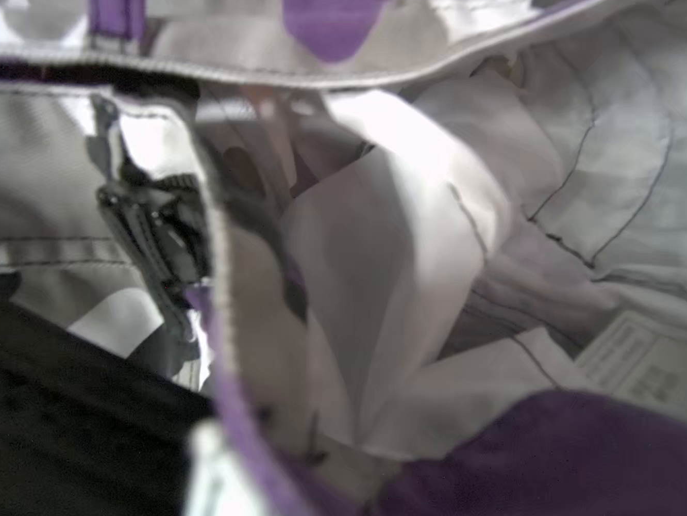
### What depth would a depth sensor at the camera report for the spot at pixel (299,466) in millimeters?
58

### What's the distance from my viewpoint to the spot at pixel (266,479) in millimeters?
52

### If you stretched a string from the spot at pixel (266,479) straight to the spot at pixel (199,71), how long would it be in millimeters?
82

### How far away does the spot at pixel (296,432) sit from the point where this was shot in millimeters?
69

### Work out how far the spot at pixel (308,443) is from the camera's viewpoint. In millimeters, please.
71

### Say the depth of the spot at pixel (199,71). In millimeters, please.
84

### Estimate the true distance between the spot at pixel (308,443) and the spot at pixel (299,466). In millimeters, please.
13

